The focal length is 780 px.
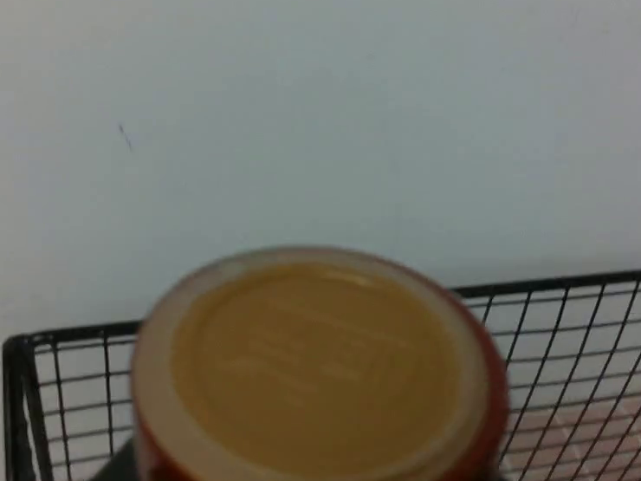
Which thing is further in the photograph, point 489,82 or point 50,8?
point 489,82

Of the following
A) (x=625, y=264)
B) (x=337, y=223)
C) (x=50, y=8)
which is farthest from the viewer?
(x=625, y=264)

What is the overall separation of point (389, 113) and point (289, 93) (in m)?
0.04

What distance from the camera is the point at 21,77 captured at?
0.28 m

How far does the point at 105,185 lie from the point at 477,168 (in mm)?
165

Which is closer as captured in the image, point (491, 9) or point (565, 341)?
point (491, 9)

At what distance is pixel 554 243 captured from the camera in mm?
409

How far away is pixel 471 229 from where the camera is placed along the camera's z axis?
1.261ft

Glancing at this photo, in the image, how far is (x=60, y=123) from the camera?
0.961ft

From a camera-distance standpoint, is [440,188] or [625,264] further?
[625,264]

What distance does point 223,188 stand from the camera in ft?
1.09

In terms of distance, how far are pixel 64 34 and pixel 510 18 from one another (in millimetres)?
171

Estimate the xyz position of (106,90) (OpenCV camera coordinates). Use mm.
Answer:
(-80, -56, 290)

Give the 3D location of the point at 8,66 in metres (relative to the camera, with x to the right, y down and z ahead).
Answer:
(-0.110, -0.062, 0.274)

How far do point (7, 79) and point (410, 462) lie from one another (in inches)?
10.06

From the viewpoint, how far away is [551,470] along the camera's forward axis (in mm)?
486

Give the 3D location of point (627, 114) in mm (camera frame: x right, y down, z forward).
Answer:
(139, -57, 365)

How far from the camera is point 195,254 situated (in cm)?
35.2

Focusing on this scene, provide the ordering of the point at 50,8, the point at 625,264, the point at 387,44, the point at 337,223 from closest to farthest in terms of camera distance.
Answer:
the point at 50,8, the point at 387,44, the point at 337,223, the point at 625,264

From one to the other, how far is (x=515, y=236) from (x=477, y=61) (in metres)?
0.10

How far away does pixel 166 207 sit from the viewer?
33.0cm

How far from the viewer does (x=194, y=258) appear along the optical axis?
1.159 ft

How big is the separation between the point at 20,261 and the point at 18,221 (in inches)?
0.81
